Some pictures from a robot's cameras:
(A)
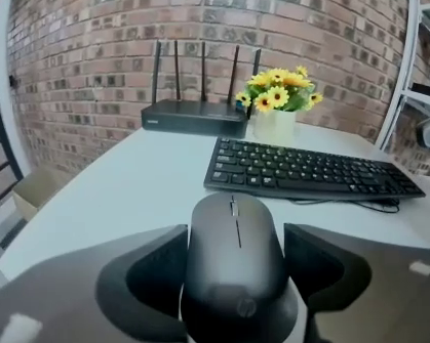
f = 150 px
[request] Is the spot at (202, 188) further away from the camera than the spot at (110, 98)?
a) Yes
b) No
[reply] b
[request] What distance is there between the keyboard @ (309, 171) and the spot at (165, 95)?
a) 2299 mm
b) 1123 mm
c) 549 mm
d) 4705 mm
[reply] c
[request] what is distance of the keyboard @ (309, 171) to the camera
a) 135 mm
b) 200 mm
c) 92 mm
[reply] b
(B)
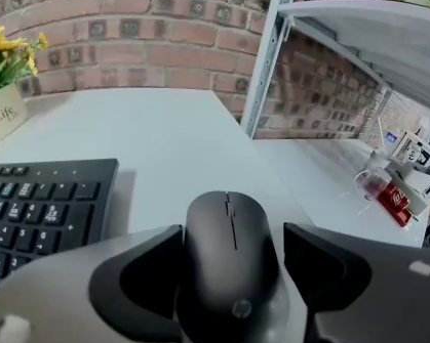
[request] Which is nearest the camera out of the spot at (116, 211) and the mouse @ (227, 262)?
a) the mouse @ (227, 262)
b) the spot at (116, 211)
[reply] a
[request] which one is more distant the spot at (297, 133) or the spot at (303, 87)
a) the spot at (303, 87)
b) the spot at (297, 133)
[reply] b
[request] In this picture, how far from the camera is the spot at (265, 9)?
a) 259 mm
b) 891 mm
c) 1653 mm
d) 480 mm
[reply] a
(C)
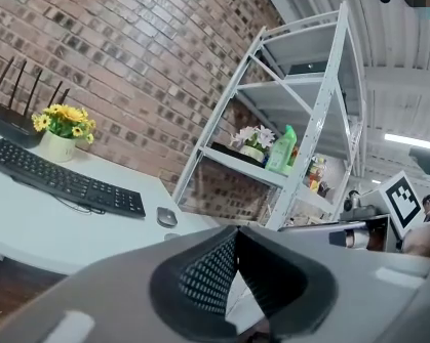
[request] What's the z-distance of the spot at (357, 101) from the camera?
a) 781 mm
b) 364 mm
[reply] a
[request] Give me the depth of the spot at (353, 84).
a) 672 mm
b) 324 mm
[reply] a
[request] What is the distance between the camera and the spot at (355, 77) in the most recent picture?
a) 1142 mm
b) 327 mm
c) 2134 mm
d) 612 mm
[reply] d
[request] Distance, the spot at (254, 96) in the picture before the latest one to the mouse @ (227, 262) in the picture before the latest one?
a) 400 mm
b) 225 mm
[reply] a
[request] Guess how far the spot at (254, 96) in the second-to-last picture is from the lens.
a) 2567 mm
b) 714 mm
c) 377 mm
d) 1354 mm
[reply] c
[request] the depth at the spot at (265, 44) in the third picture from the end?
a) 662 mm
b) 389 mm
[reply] b
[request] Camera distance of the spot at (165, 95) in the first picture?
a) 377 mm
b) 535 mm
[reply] b
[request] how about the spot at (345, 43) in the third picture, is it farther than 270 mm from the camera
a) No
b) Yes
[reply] b
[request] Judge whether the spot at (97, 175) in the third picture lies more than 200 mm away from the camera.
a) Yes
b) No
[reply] a
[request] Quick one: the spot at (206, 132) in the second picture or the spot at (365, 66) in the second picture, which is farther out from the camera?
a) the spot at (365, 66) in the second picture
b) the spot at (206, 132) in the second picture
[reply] a
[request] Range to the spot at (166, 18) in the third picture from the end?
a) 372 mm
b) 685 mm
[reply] a
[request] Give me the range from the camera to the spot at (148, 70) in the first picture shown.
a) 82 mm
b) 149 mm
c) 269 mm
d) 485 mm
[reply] d
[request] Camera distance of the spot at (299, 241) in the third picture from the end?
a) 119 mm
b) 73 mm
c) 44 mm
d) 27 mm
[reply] b
